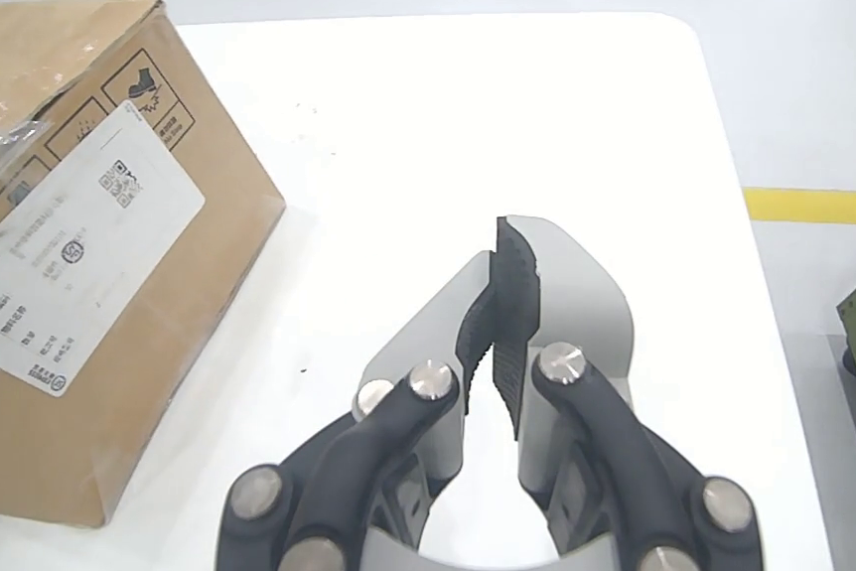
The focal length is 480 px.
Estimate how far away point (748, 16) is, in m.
1.505
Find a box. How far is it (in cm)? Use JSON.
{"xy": [79, 208], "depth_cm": 22.2}
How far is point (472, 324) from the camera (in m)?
0.104
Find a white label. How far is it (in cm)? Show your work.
Position in the image: (45, 288)
Edge pixels: (18, 206), (127, 303)
Apparent size = sqrt((127 - 18)^2 + (303 - 206)^2) = 146 px
Actual size ≈ 7.1 cm
Depth = focal length * actual size / apparent size = 480 * 7.1 / 146 = 23.3 cm
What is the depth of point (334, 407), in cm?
28.3
